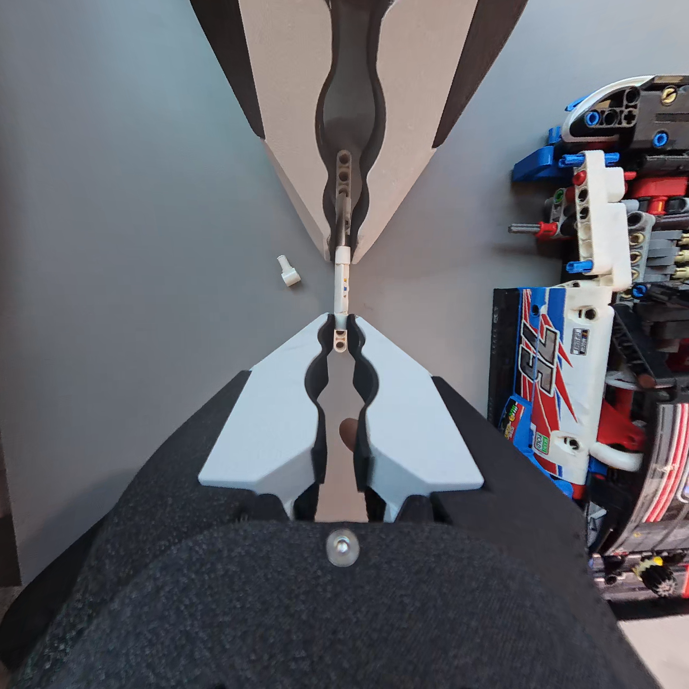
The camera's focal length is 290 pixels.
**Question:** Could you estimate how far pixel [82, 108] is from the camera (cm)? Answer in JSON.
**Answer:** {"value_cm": 14}

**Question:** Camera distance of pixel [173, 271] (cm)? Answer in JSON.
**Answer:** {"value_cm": 16}

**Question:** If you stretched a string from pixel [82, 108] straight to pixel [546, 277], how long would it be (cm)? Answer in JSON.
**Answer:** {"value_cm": 26}

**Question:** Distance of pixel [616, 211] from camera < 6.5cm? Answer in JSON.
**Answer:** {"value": false}

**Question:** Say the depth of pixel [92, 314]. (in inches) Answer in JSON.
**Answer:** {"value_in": 6}

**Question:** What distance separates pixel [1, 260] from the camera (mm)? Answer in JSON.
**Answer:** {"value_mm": 153}

